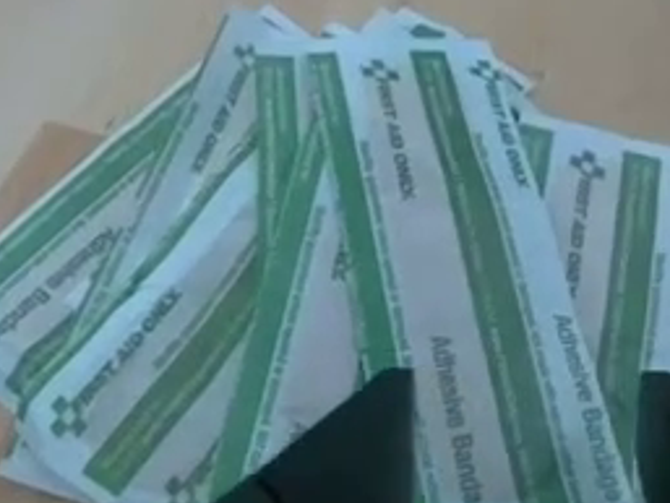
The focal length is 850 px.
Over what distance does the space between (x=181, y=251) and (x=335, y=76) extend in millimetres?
41

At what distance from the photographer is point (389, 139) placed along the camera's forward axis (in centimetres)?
14.8

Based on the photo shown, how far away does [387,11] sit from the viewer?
0.175m

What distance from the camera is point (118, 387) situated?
138 mm

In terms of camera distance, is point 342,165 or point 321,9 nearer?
point 342,165

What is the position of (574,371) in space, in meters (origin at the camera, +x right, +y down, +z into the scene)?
(0.039, 0.019, 0.132)

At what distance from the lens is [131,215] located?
6.12 inches

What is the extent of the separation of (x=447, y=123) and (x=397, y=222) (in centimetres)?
2.1

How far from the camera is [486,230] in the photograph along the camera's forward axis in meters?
0.142

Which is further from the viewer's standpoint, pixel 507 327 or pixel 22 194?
pixel 22 194

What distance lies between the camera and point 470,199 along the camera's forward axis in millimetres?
144

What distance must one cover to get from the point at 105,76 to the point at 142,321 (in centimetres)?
6.2

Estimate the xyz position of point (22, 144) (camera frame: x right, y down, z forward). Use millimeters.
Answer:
(-60, -21, 173)

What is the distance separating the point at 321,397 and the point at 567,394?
38 mm

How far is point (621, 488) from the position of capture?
0.122m

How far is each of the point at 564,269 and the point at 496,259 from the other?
1.2cm

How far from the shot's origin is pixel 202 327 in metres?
0.141

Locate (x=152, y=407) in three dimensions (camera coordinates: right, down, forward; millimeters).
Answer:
(-28, 24, 135)

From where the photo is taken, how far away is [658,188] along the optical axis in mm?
148

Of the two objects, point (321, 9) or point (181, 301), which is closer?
point (181, 301)
